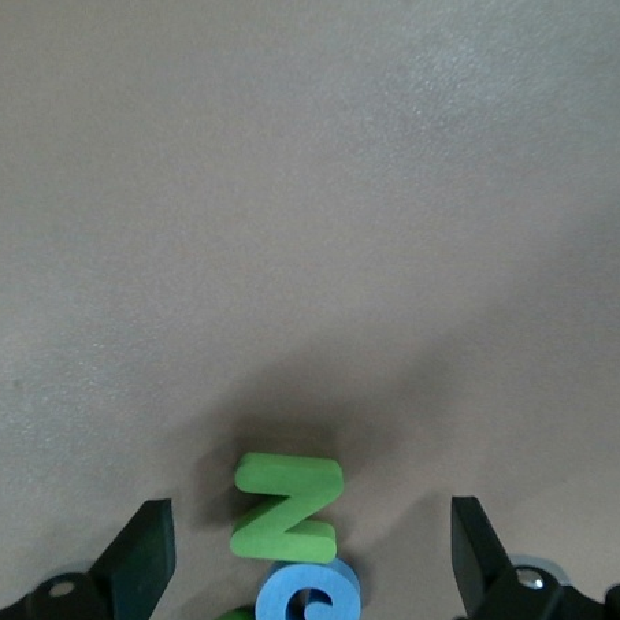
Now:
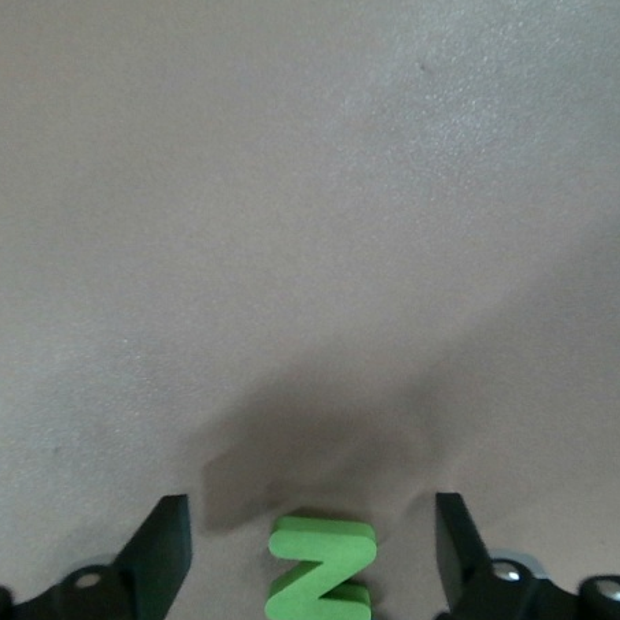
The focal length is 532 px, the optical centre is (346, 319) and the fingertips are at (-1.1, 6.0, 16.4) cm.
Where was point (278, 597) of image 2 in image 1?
[244, 532]
